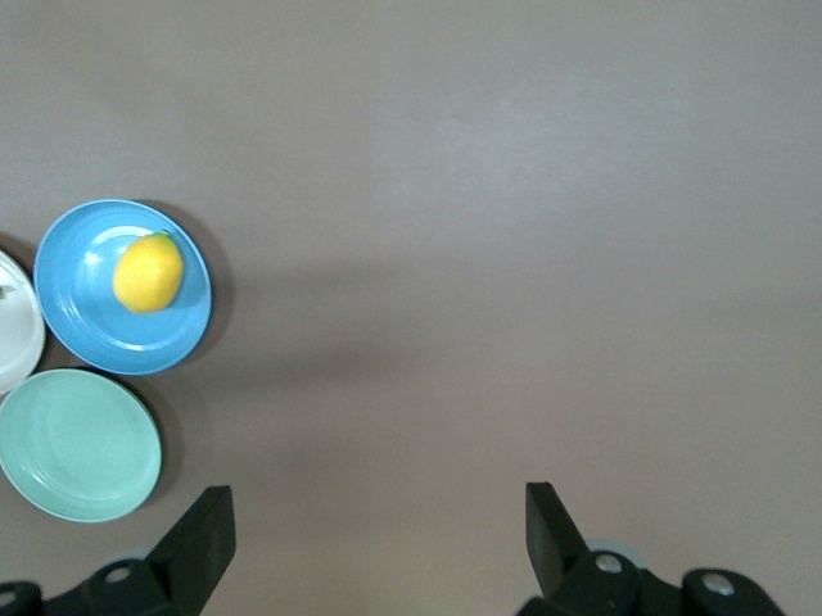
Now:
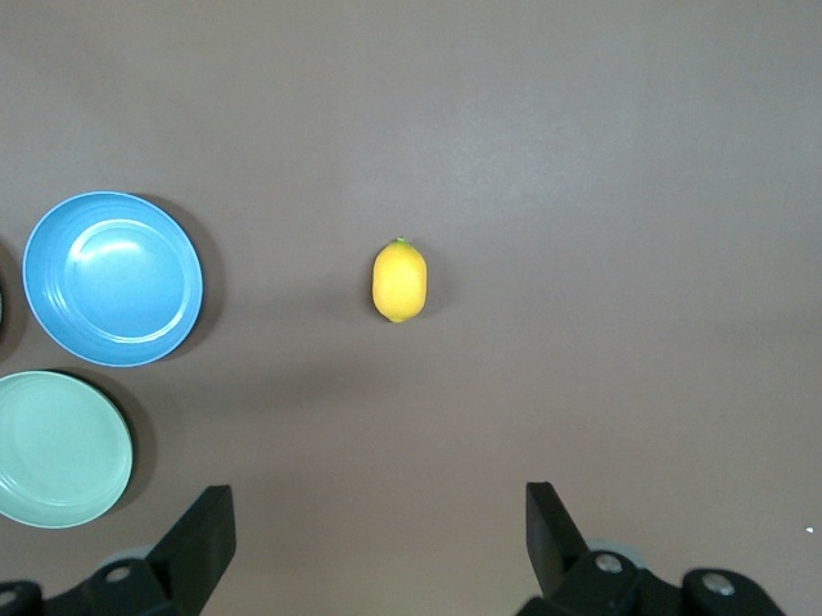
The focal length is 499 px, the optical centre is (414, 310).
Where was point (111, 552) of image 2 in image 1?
[148, 548]
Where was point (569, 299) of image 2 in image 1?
[606, 296]
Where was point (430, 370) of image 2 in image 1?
[461, 370]
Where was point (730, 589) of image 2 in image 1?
on the gripper
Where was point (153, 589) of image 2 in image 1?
on the gripper
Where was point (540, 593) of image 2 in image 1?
on the gripper
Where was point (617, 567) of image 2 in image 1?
on the gripper
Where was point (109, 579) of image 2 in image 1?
on the gripper
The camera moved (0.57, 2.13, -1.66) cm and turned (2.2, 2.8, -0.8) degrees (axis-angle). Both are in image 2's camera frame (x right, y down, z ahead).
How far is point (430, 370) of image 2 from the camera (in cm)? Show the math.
Match in image 1: (461, 370)
Lens distortion: small
With the camera's turn undone = (461, 370) rotated by (-2.2, -2.8, 0.8) degrees = (436, 390)
Parallax in y = 390 − 370 = 20 px
Pixels from centre = 390 − 310 = 80 px
Depth = (focal length × move down − pixels from centre × move ahead) / parallax = (499 × 2.13 − 80 × (-1.66)) / 20 = (1062.87 − (-132.8)) / 20 = 1195.67 / 20 = 59.8 cm
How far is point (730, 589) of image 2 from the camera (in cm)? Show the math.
Match in image 1: it moves with the camera, so can't triangulate
Depth by eye ≈ 9.3 cm
